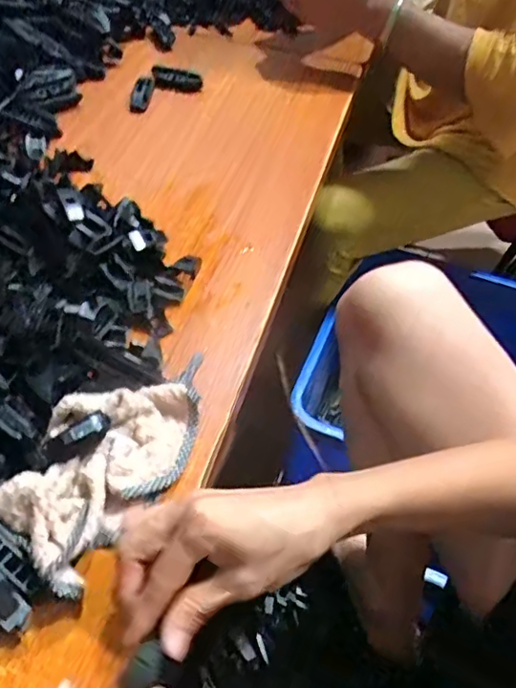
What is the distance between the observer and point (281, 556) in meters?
0.290

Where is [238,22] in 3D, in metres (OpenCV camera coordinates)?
(-0.030, -0.489, 0.838)

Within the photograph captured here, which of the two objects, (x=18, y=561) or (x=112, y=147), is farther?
(x=112, y=147)

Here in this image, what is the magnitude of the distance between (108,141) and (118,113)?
54 millimetres

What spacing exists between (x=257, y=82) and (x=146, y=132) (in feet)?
0.600

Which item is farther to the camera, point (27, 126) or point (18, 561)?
point (27, 126)

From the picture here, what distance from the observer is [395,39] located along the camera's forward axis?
72.0cm

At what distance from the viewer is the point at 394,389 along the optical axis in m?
0.428

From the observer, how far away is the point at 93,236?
484 millimetres

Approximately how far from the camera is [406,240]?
0.925m

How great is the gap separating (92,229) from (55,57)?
340mm

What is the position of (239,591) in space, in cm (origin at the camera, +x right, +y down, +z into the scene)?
(-1.0, 13.0, 28.8)

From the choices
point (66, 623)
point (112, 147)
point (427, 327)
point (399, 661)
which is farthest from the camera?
point (112, 147)

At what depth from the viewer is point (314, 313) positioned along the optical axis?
88.8cm

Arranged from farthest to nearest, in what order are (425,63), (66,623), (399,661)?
1. (425,63)
2. (399,661)
3. (66,623)

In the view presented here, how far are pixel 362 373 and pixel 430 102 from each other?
0.585 m

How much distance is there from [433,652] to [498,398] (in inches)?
12.40

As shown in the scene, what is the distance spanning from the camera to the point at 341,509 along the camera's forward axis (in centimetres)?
31.4

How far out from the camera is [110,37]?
0.730 meters

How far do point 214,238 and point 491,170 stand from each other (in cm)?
47.7

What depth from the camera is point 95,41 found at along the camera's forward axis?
72.2 cm

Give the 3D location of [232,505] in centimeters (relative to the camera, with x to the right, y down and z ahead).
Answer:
(-1.4, 8.8, 30.2)
